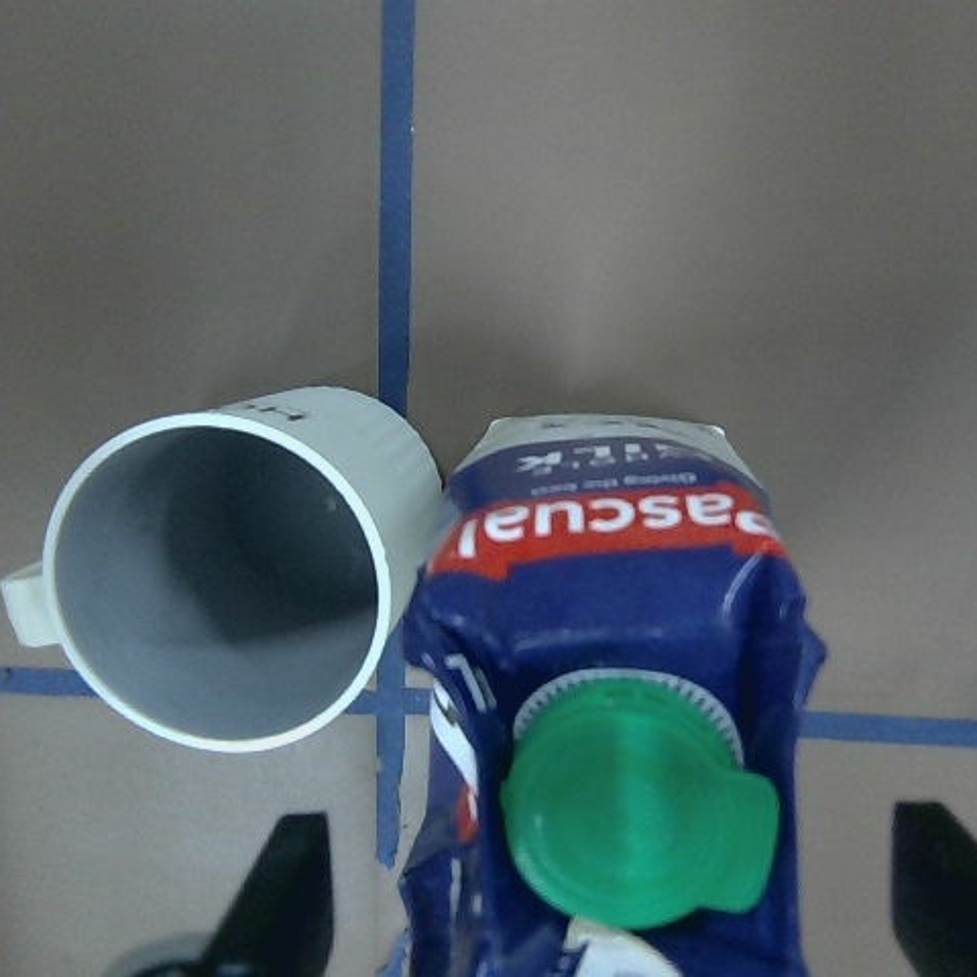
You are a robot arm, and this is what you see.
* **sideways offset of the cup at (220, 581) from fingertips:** Left by 11 centimeters
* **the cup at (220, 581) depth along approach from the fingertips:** 14 centimeters
